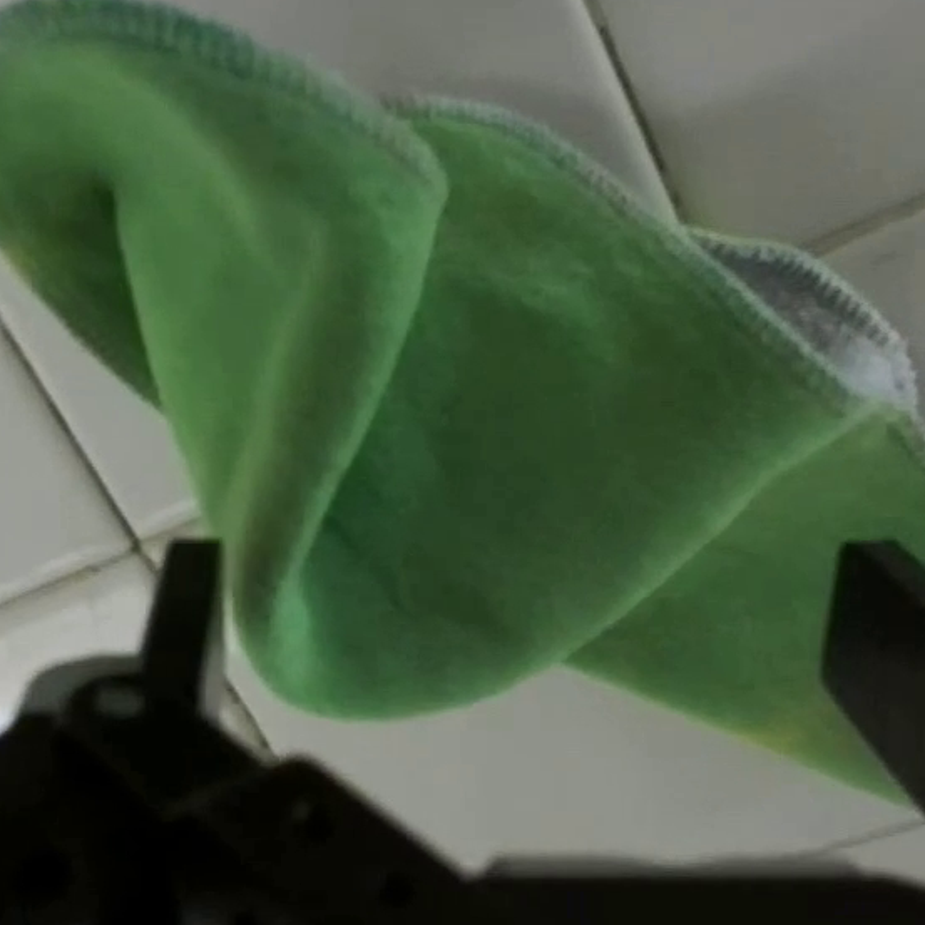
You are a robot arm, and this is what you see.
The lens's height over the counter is 0.198 m.
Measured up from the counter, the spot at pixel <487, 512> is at 0.038 m.
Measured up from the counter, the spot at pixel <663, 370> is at 0.037 m.
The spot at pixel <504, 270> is 0.028 m above the counter.
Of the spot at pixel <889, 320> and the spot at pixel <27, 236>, the spot at pixel <889, 320> is lower.
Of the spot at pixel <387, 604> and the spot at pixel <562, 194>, the spot at pixel <387, 604> is higher.
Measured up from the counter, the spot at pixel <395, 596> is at 0.044 m.
